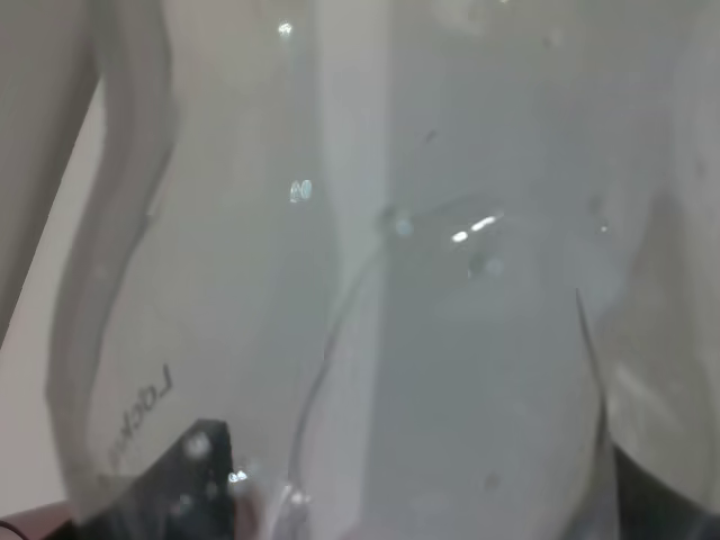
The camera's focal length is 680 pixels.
### Give me the depth of the point at [70, 69]. (in cm) Return JSON.
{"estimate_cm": 34.8}

### How long would a straight line from the point at [66, 72] to the point at [70, 69] be? (in cm) Return JSON.
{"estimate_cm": 0.3}

### At what distance from the camera does the point at [83, 24] appear? (in cm) Return JSON.
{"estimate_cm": 34.3}

### In three-dimensional space, how far apart are the point at [92, 41] and the point at [83, 24]? (in cm) Return JSON.
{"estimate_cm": 1.3}

### please estimate depth for the point at [30, 209]
(in cm) Return JSON.
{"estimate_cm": 35.9}

### Check whether the distance from the camera to the point at [66, 72] exceeds 60cm. Return JSON.
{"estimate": false}

